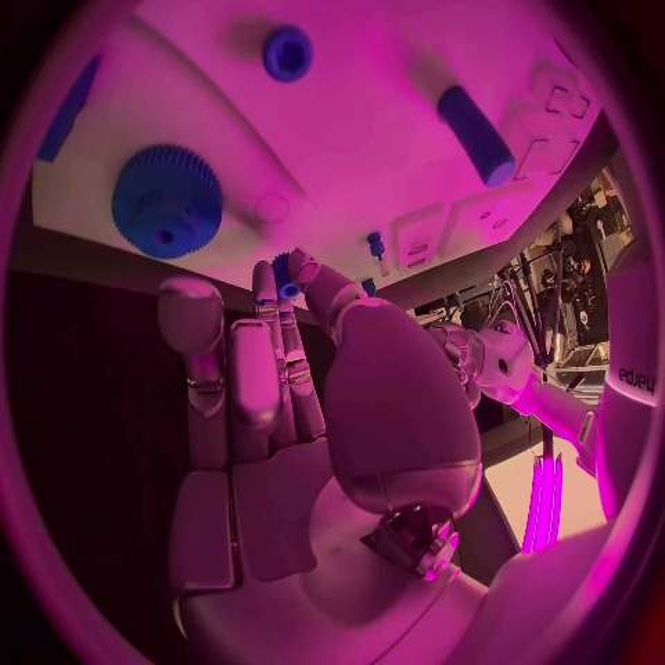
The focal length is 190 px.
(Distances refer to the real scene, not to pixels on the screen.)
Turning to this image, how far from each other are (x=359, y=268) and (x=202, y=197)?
0.600 feet

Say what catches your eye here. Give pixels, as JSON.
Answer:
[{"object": "large gear", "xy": [166, 201]}, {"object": "small blue gear", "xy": [283, 270]}]

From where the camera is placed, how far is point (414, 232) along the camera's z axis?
157mm

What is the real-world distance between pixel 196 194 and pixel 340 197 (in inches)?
3.30

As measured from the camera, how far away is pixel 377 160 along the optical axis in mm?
81

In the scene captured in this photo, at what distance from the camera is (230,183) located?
7.9 cm

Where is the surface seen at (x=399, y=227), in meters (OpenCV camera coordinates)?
(0.065, -0.075, 0.150)

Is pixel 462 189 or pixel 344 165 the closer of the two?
pixel 344 165

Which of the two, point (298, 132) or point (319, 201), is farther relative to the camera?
point (319, 201)

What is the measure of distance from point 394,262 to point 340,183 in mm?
153

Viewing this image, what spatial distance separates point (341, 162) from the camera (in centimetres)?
8.1

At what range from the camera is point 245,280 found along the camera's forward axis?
17.4 cm

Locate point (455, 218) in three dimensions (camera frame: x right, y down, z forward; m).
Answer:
(0.125, -0.090, 0.145)

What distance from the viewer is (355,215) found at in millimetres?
133

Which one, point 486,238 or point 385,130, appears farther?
point 486,238

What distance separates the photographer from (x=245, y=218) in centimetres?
10.5

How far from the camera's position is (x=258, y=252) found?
14.2 cm
